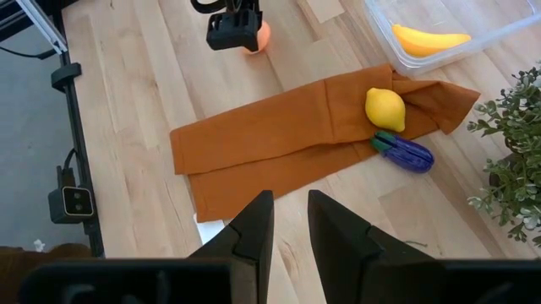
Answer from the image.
width across the eggplant - 3.0 centimeters.
the lemon near [384, 106] grip opening - 4.6 centimeters.
the eggplant major axis length - 7.3 centimeters.
far object the eggplant vs the cloth near [275, 143] - The cloth.
range to the potted plant - 22.0 centimeters.
est. distance the lemon near [384, 106] to the eggplant near [407, 153] - 6.2 centimeters.
